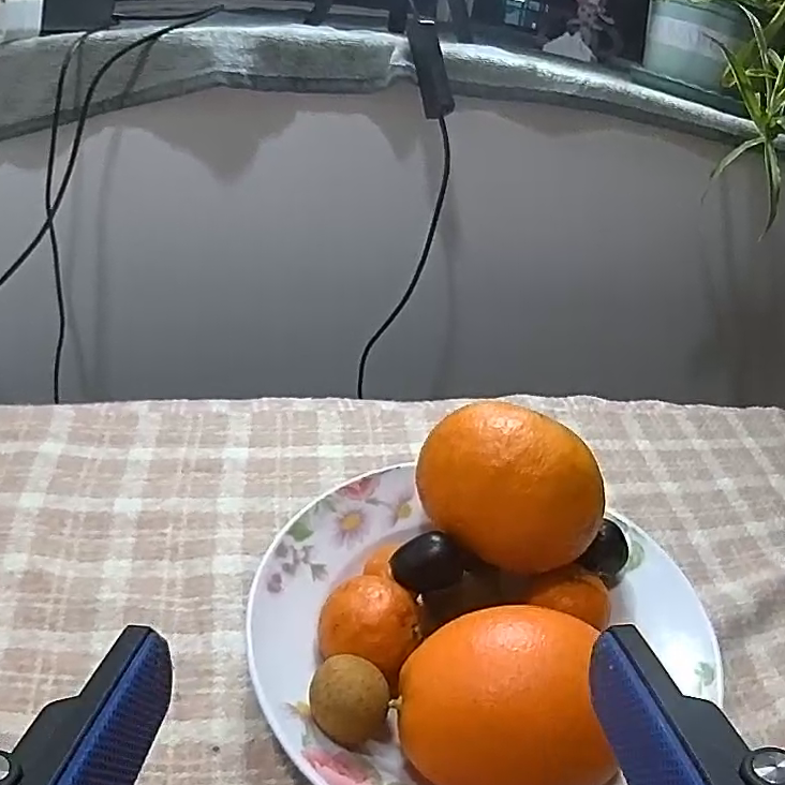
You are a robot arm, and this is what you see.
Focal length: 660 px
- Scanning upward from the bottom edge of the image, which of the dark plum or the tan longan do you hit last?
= the dark plum
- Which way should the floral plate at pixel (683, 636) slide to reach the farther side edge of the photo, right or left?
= left
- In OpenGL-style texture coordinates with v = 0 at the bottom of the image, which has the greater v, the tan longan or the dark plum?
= the dark plum
